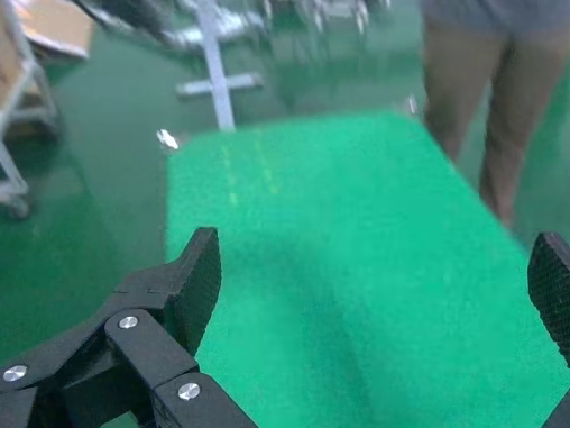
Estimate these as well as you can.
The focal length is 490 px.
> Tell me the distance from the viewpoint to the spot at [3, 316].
It's roughly 156.6cm from the lens.
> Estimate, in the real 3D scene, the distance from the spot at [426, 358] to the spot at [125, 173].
About 168.3cm apart.
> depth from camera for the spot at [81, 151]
Close to 226.1cm.
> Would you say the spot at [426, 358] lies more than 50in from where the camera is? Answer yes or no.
No
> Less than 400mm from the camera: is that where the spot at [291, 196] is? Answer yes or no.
No
